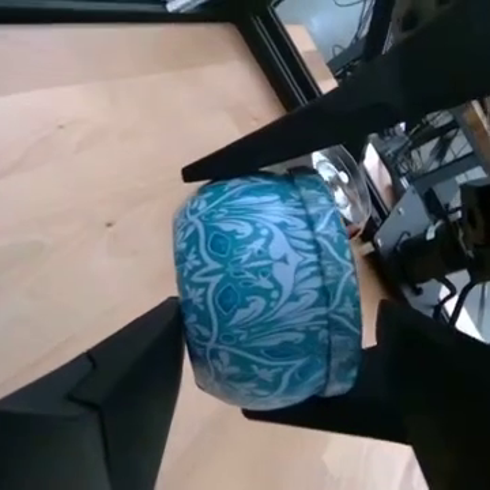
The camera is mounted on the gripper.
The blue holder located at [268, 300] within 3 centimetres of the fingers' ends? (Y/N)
Y
